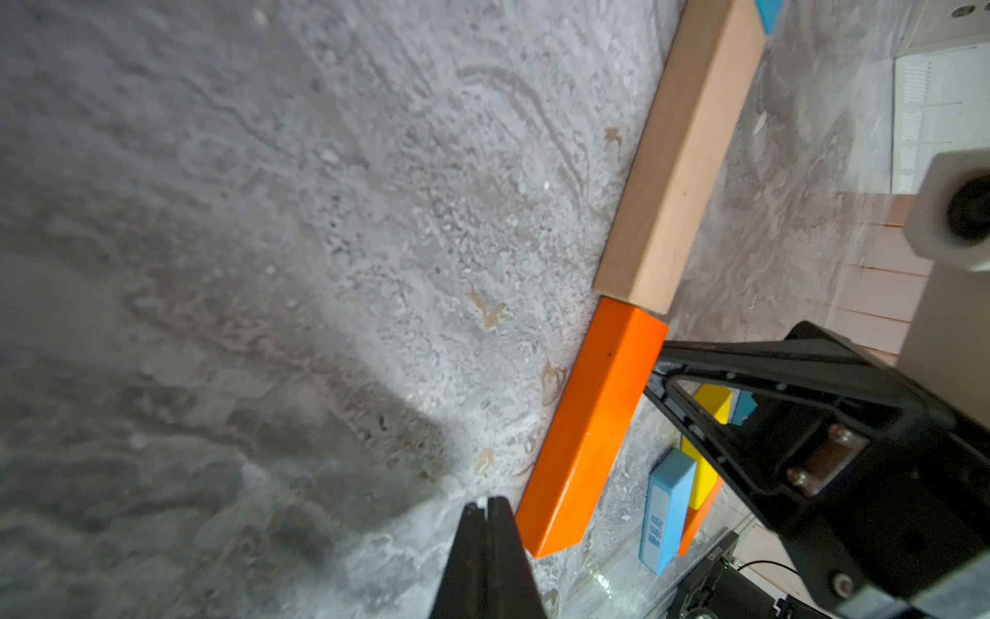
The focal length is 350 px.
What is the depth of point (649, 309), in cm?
11.8
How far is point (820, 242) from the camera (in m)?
0.306
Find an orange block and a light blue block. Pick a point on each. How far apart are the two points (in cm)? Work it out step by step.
Orange block: pixel (624, 340), depth ≈ 11.3 cm
Light blue block: pixel (672, 478), depth ≈ 20.2 cm
Difference in the image plane ≈ 10.3 cm
Depth difference = 20.2 - 11.3 = 8.9 cm
Total distance = √(difference in the image plane² + depth difference²) = √(10.3² + 8.9²) = 13.6 cm
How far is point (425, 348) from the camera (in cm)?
8.4
